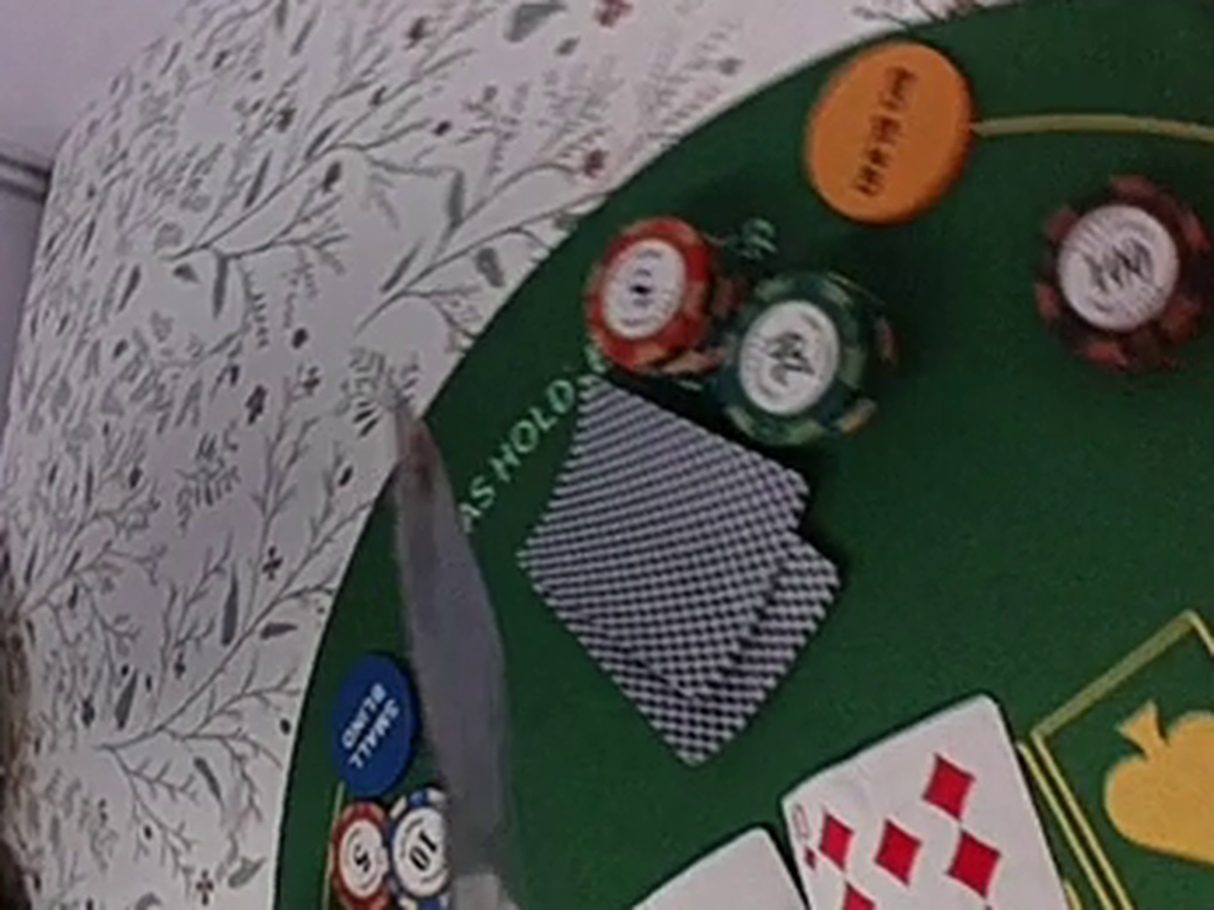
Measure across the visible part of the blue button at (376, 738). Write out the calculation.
Physical span ~ 4.7 cm
Opposite edges: (376, 656), (376, 796)
Apparent span = 796 - 656 = 140 px
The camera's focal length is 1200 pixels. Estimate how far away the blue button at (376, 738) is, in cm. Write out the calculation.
Distance from the camera = focal length * physical span / apparent span = 1200 * 4.7 / 140 = 40.3 cm
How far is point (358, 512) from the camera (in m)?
0.433
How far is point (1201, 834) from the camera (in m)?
0.191
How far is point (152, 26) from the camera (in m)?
0.763
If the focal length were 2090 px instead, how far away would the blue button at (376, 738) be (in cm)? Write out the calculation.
Distance from the camera = focal length * physical span / apparent span = 2090 * 4.7 / 140 = 70.2 cm
